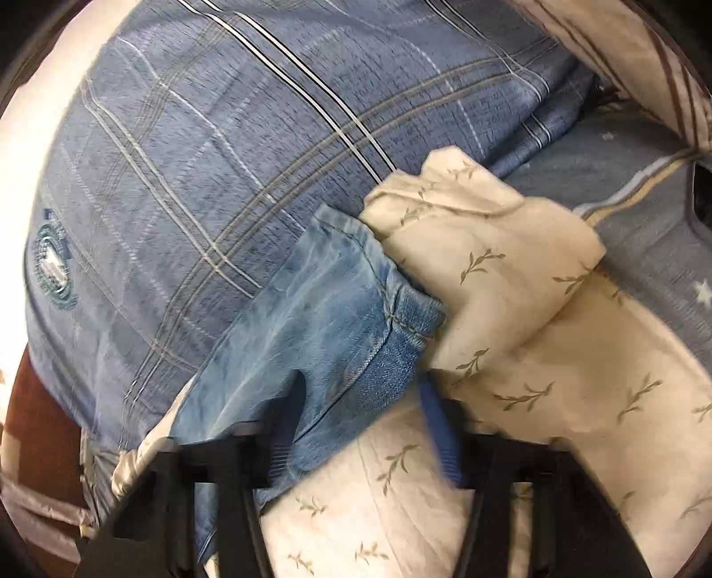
Question: At what distance from the camera does the plaid bedcover @ <223, 156> appear (inches)?
Answer: 6.1 inches

Question: Estimate the distance that separates the spot at <303, 93> and the spot at <551, 317>. Answer in inches.
Answer: 7.1 inches

Question: For this image, determine the depth of the spot at <371, 371>. Answer in inches.
Answer: 4.3 inches

